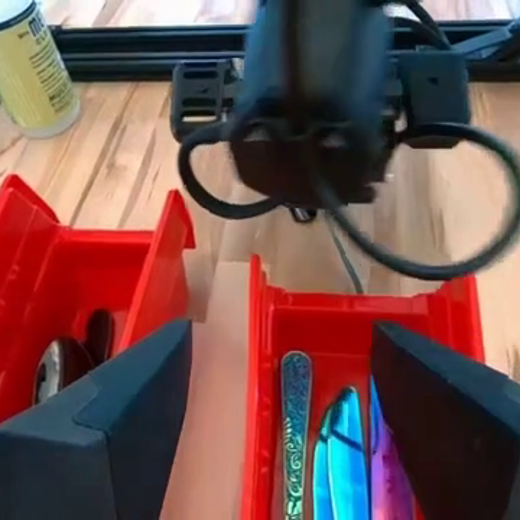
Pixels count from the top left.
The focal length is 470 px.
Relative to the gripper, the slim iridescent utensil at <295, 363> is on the right.
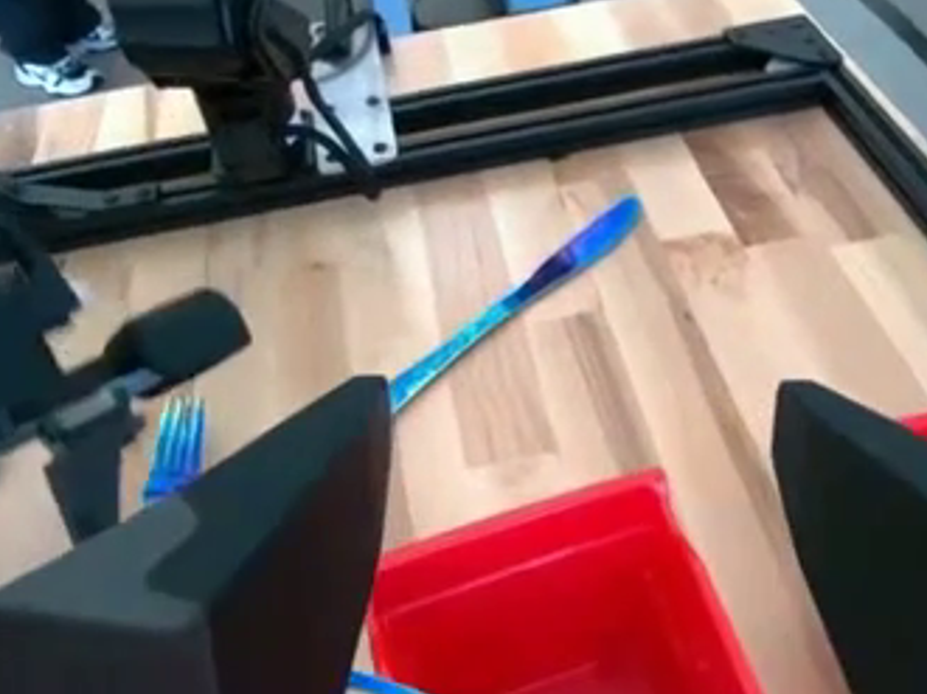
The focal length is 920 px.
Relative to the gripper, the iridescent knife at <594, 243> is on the right.
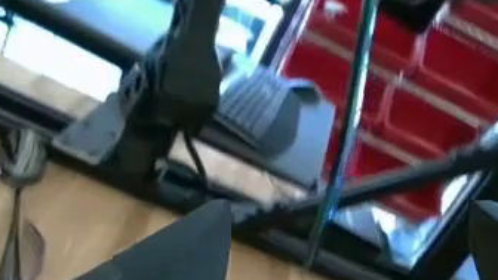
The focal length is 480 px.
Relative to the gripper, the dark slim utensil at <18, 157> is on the left.
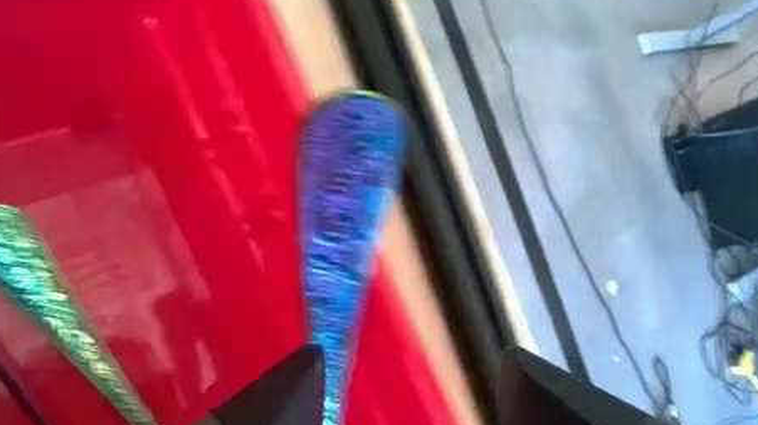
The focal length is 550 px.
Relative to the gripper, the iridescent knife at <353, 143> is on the left.
